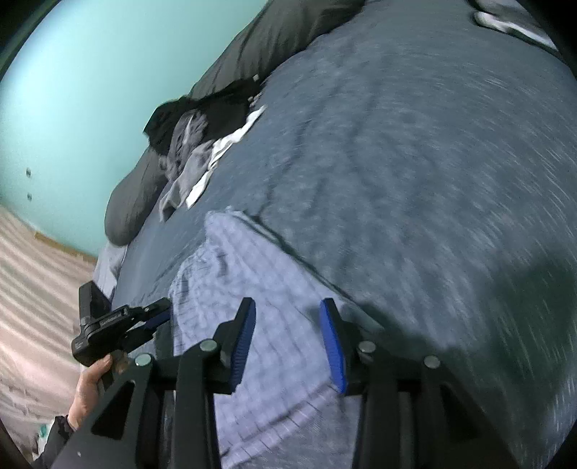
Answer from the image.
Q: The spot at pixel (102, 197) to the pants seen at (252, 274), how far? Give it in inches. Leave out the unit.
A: 63.3
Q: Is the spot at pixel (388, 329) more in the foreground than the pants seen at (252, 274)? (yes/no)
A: yes
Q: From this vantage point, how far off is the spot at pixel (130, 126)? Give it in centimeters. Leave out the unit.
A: 84.1
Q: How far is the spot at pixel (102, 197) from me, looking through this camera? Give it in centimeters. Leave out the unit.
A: 112.1
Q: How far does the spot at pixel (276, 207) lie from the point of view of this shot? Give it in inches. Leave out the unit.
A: 9.7
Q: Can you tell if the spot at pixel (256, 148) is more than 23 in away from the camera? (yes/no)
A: no
